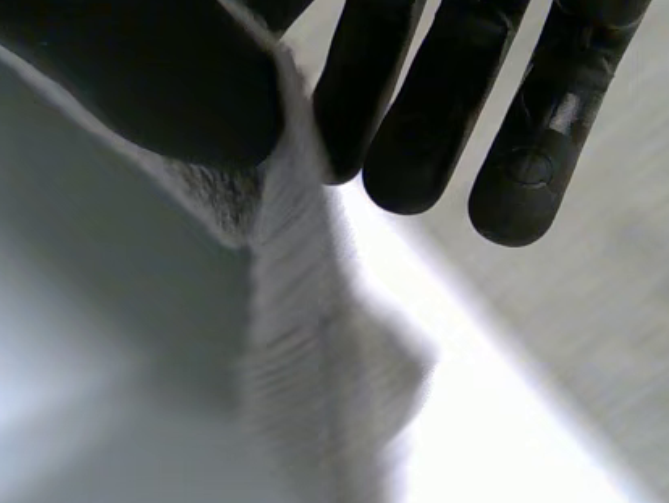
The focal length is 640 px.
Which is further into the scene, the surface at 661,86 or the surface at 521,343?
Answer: surface at 521,343
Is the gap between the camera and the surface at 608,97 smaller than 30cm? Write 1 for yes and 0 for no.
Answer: 0
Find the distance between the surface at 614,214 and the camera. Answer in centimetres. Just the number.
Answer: 58.0
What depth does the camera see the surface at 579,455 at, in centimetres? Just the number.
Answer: 60.6
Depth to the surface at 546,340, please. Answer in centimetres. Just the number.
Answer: 62.9
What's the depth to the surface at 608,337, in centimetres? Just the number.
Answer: 60.3
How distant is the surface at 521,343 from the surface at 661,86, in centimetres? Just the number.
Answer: 26.8
